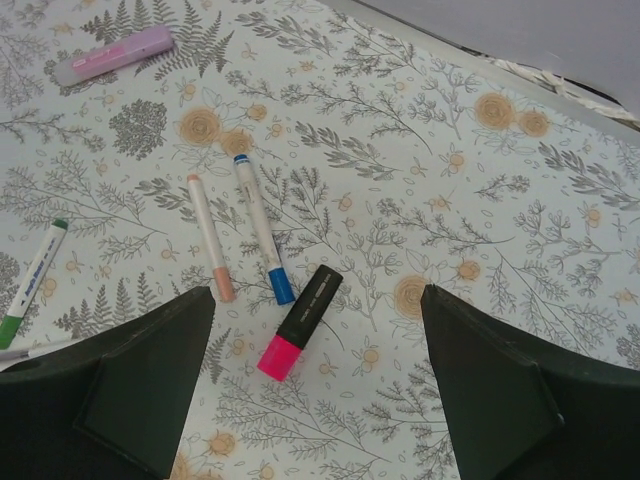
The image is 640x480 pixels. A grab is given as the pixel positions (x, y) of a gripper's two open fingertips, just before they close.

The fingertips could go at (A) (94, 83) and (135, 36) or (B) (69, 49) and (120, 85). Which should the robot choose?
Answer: B

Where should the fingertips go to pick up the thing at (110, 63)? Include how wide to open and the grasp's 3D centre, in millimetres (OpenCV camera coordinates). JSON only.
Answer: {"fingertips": [[110, 42], [122, 76]], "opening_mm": 43, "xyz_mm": [-205, -186, 391]}

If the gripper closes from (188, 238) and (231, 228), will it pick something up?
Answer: Yes

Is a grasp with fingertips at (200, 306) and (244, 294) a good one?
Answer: No

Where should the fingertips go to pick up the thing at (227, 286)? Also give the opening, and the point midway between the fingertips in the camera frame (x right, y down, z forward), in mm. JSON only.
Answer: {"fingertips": [[193, 243], [229, 232]], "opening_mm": 34, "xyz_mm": [-100, -6, 360]}

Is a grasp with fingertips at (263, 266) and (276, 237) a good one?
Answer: No

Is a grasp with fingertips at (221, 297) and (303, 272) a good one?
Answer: No

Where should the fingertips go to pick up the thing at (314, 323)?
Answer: [[252, 264], [332, 252]]

